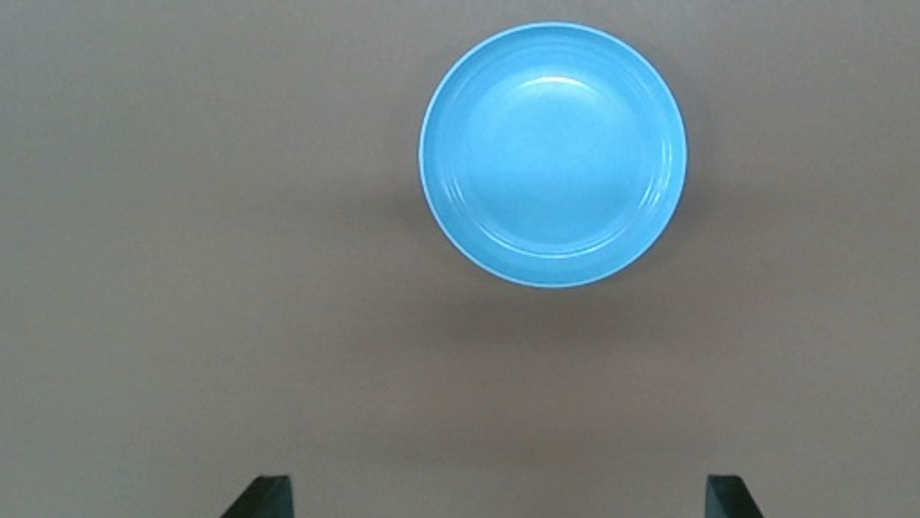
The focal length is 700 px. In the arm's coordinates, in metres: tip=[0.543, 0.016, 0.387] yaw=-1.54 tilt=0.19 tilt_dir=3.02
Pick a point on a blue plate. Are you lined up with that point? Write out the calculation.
Blue plate: pixel (556, 156)
Spot straight below the gripper: (545, 170)
Error right in the picture ≈ 0.008 m
Error up in the picture ≈ 0.011 m
Picture right, in the arm's axes = (cos(yaw), sin(yaw)) = (cos(-1.54), sin(-1.54)) = (0.031, -1.000)
Picture up, in the arm's axes = (-sin(yaw), cos(yaw)) = (1.000, 0.031)
Move = error right × picture right + error up × picture up = 0.008 × (0.031, -1.000) + 0.011 × (1.000, 0.031) = (0.011, -0.008) m
New position = tip + move = (0.543, 0.016) + (0.011, -0.008) = (0.554, 0.008) m
Distance to move = √(0.011² + (-0.008)²) = 0.014 m
Lined up (within 0.02 m)? 0.014 < 0.02, so yes
